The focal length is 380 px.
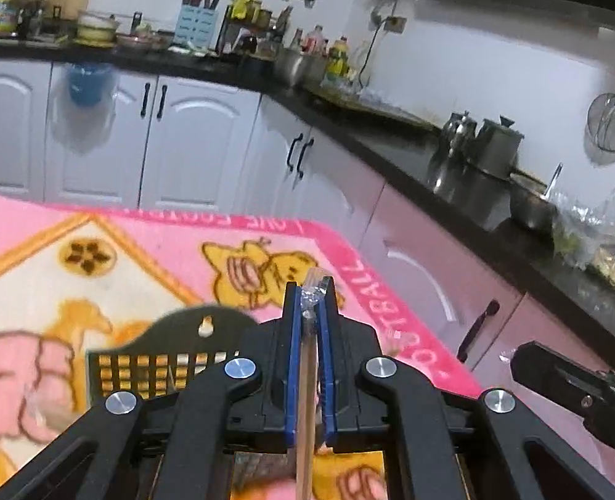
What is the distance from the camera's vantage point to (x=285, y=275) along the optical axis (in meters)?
0.60

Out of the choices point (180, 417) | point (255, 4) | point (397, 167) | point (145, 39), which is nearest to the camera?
point (180, 417)

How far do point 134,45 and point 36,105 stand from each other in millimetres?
461

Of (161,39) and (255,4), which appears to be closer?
(161,39)

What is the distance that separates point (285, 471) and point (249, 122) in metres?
1.33

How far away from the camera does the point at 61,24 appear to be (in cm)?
120.4

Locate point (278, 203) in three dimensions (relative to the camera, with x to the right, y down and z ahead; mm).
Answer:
(-97, -154, 1248)

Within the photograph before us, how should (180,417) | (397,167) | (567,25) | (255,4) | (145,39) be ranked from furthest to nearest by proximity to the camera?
(255,4), (145,39), (567,25), (397,167), (180,417)

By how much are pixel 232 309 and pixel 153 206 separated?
1.36 metres

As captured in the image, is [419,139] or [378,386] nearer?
[378,386]

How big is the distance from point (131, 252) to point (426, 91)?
4.196 ft

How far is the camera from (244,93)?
1346mm

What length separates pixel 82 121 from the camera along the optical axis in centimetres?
114.2

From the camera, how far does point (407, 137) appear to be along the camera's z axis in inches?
42.22

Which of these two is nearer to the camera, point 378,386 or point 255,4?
point 378,386

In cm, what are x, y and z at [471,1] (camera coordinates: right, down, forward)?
(64.0, -92.7, 112.4)

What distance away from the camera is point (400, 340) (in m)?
0.54

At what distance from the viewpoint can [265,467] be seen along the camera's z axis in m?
0.28

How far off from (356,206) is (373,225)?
8.0 cm

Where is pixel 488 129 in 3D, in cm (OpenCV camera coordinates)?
(52.2, -33.4, 96.2)

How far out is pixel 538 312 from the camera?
471 millimetres

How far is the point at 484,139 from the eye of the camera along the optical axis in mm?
978

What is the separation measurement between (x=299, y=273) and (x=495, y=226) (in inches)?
13.02
